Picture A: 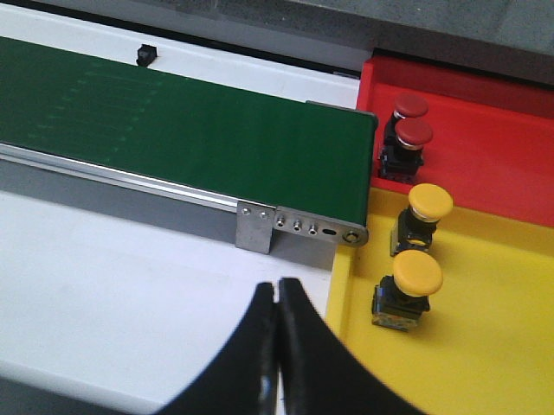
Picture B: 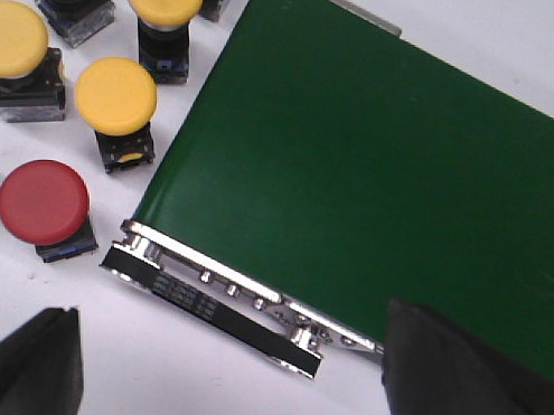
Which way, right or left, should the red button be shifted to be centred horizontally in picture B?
Right.
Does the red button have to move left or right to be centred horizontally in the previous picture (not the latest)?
Left.
